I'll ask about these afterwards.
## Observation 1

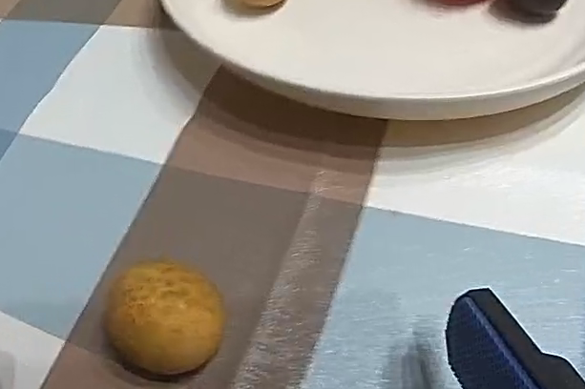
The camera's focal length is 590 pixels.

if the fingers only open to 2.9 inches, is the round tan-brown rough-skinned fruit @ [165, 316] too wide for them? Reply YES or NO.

NO

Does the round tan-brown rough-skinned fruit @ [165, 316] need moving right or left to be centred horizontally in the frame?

right

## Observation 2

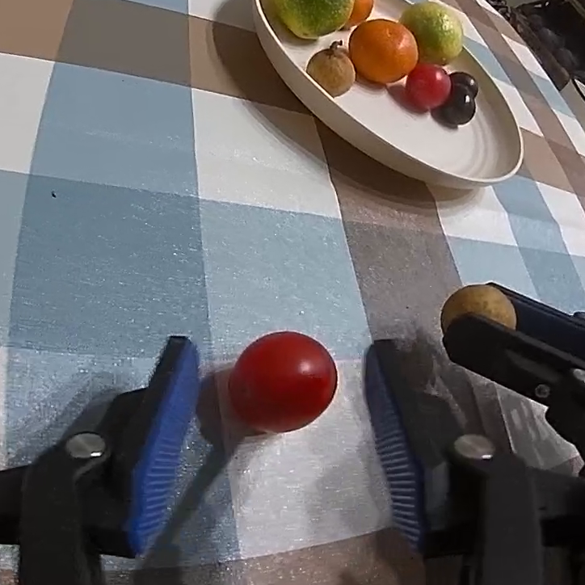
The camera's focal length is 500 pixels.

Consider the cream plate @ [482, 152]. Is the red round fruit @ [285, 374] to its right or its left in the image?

left

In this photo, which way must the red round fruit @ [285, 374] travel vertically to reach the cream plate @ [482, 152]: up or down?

up

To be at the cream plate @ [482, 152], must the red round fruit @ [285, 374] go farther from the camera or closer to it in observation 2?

farther

